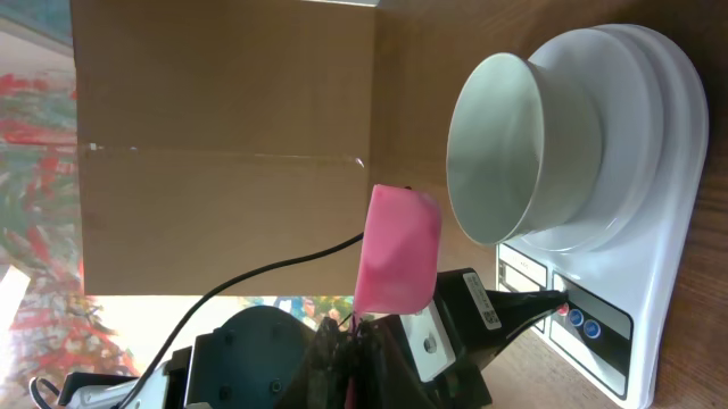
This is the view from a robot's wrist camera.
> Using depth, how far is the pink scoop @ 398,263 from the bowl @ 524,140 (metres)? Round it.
0.21
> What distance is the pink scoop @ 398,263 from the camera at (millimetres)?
103
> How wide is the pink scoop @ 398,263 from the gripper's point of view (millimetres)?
21
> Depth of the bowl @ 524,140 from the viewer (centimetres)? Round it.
27
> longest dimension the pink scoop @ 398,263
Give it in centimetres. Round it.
4
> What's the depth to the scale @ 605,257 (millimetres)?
217
